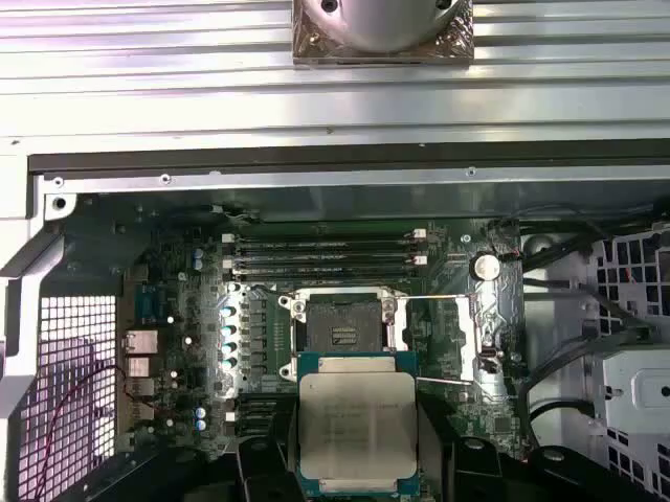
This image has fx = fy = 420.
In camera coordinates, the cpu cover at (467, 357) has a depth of 28.1 centimetres.
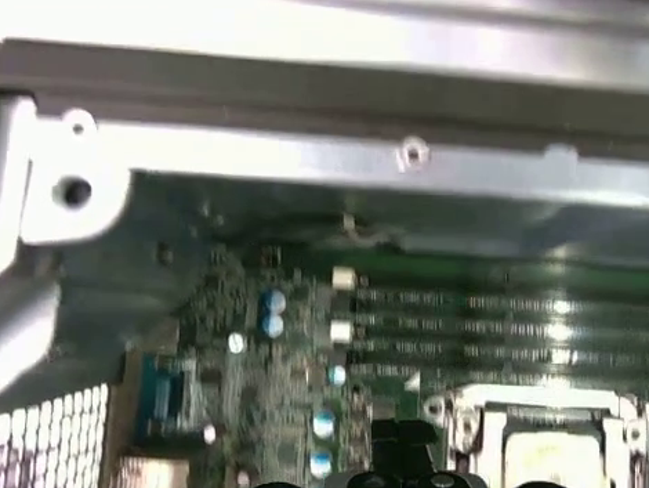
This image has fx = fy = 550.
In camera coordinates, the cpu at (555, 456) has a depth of 21.1 centimetres.
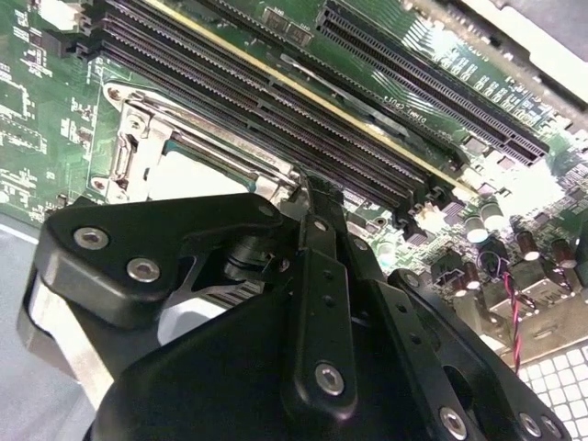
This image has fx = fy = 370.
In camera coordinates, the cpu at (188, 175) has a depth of 16.0 centimetres.
